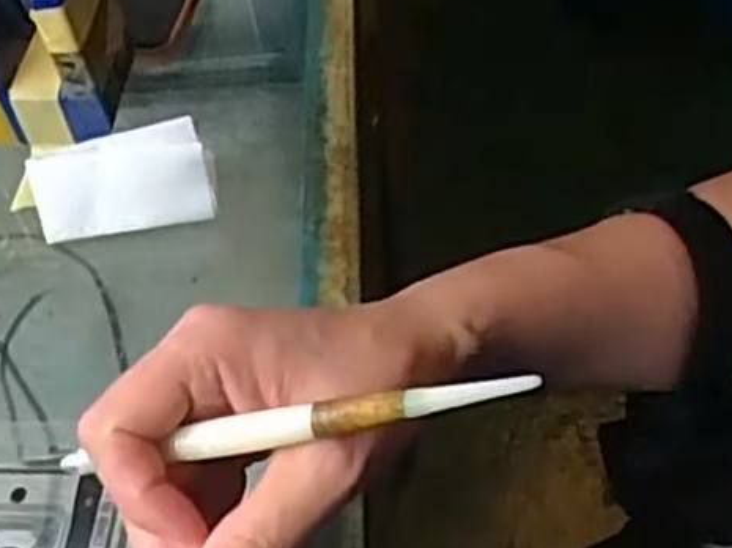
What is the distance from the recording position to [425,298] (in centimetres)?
32.5

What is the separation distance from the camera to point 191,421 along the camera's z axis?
0.933 feet

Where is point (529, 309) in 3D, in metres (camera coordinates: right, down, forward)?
(0.054, 0.011, 0.328)

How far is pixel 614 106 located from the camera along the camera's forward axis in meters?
1.64

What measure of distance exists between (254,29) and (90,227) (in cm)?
33.0

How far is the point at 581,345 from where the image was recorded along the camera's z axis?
343mm

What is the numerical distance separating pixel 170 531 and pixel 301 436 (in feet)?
0.14

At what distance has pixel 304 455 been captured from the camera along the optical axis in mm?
274

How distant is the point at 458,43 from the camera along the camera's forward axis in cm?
171.0

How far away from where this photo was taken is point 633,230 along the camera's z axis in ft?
1.17

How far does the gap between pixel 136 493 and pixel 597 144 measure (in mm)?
1484

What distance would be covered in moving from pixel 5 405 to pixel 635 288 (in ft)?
1.23

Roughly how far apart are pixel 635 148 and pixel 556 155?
137 mm

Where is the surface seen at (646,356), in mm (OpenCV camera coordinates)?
(99, 29, 354)

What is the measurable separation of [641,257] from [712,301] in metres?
0.04

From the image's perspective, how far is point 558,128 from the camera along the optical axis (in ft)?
5.40

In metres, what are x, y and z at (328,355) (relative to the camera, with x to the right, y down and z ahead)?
(-0.011, 0.023, 0.290)

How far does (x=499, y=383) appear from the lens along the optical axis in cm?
25.8
